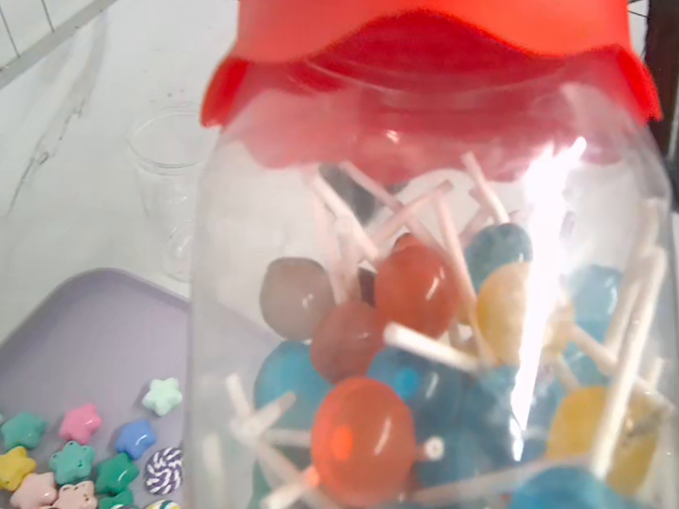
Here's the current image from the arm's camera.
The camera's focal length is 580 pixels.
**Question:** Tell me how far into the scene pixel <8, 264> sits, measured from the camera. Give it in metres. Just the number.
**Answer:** 0.478

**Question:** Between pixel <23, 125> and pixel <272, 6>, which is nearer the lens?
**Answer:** pixel <272, 6>

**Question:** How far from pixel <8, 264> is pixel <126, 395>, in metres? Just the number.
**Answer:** 0.146

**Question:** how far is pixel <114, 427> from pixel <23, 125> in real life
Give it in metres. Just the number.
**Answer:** 0.302

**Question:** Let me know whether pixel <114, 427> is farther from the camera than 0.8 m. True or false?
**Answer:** false

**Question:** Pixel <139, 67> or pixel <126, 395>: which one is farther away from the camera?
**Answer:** pixel <139, 67>

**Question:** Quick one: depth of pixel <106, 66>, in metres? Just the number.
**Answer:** 0.626

